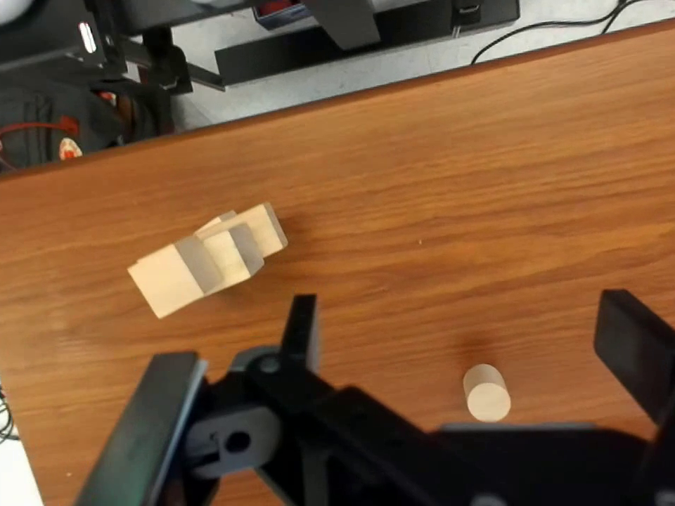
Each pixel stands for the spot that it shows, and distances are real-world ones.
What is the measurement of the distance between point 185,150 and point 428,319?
0.21 metres

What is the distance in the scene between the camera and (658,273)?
339 millimetres

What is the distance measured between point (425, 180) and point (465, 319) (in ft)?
0.34

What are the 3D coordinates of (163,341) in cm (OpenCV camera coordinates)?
(-13.5, 6.9, 41.2)

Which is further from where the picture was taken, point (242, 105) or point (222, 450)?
point (242, 105)

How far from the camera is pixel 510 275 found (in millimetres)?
357

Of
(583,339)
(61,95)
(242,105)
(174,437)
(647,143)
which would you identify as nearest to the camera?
(174,437)

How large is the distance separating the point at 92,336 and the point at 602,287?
0.39 m

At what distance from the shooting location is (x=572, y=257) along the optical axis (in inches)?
13.64

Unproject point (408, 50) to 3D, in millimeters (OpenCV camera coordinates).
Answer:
(147, -415, 1051)

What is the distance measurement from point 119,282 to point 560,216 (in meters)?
0.33

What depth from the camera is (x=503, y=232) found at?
351 millimetres

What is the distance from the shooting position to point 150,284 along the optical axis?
267 millimetres

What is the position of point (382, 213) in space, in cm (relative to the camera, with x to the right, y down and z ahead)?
(3.2, -2.8, 36.2)

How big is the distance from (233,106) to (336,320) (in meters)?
0.86

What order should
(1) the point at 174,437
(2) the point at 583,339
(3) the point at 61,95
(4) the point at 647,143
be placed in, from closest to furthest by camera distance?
(1) the point at 174,437 < (4) the point at 647,143 < (2) the point at 583,339 < (3) the point at 61,95

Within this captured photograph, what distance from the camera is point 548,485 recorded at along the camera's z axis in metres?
0.08

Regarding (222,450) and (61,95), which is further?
(61,95)

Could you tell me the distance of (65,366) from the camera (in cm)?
43.0

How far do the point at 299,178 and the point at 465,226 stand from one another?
4.76 inches

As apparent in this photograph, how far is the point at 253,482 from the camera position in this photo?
426 mm

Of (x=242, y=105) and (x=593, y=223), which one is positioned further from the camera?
(x=242, y=105)

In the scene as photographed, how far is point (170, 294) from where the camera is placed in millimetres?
267
